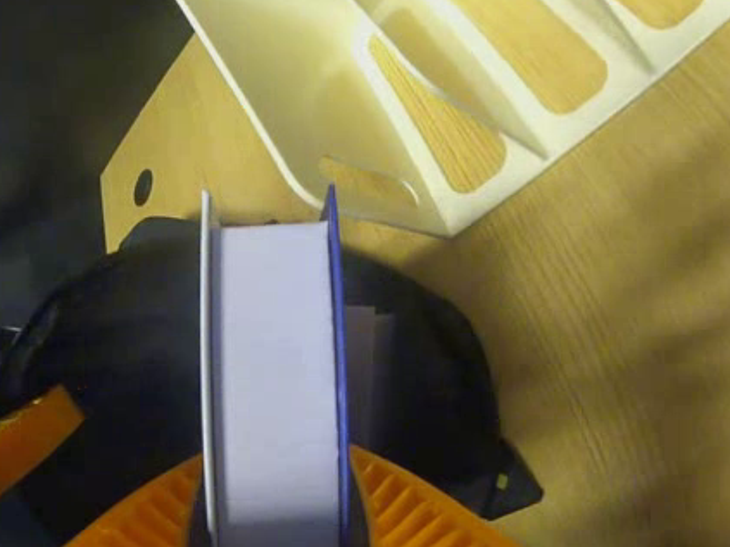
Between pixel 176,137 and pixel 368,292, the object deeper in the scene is pixel 176,137.
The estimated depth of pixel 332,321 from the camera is 141 mm.
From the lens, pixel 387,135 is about 381 mm away.
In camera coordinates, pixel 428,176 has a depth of 378 mm.
